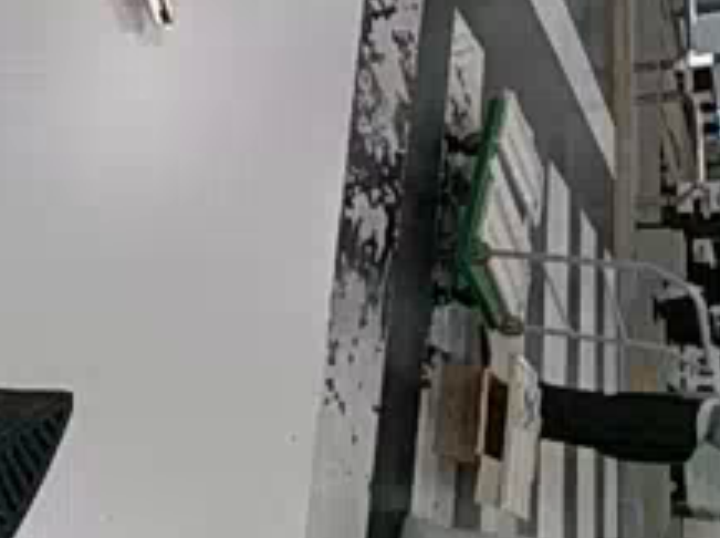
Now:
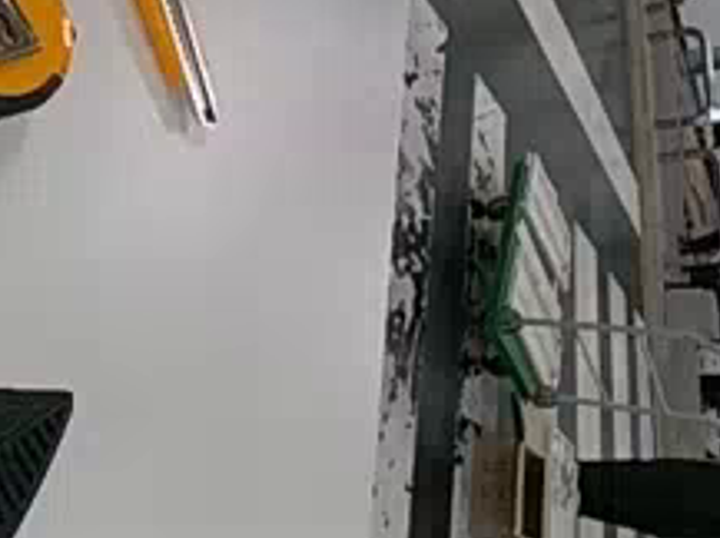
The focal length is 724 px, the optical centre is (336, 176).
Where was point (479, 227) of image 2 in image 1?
[453, 162]
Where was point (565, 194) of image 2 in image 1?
[541, 132]
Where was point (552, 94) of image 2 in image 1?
[532, 33]
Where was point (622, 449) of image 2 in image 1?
[586, 377]
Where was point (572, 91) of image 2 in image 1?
[553, 30]
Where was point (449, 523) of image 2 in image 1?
[415, 441]
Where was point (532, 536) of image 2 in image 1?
[494, 455]
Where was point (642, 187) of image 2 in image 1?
[618, 129]
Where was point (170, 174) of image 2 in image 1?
[126, 71]
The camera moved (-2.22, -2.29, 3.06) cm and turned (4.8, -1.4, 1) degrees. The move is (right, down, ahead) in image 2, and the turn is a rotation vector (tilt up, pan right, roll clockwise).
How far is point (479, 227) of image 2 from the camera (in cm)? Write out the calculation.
Match in image 1: (453, 162)
Lens distortion: small
Without the rotation = (453, 162) rotated by (-4.8, 1.4, -1) degrees = (472, 221)
Shift in x = 472 − 479 = -7 px, too small to triangulate
Depth by eye ≈ 301.4 cm
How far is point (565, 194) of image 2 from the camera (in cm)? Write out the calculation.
Match in image 1: (541, 132)
Lens distortion: small
Without the rotation = (541, 132) rotated by (-4.8, 1.4, -1) degrees = (560, 189)
Shift in x = 560 − 565 = -5 px, too small to triangulate
Depth by eye ≈ 436.8 cm
